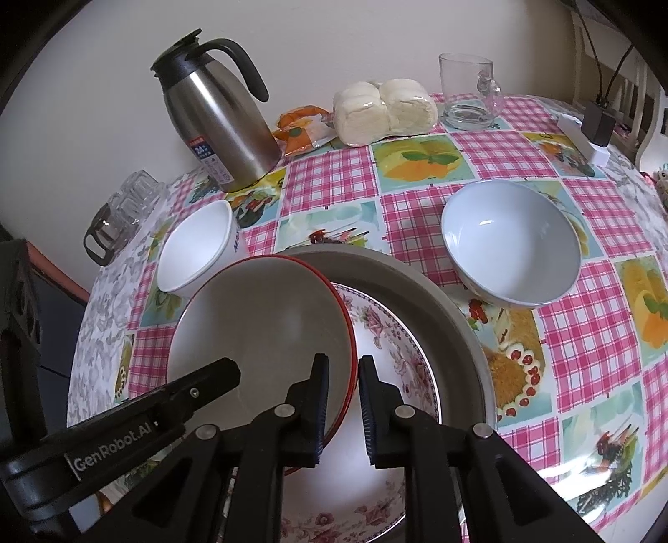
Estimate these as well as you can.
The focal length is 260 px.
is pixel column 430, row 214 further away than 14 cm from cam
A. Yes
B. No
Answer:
A. Yes
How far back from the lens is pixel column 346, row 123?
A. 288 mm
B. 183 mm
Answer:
A. 288 mm
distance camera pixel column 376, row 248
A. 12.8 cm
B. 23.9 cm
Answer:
B. 23.9 cm
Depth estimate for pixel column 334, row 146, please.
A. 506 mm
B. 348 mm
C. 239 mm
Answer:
B. 348 mm
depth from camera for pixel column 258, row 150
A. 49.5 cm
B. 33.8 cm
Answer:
B. 33.8 cm
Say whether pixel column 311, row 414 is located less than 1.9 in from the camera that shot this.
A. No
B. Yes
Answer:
A. No
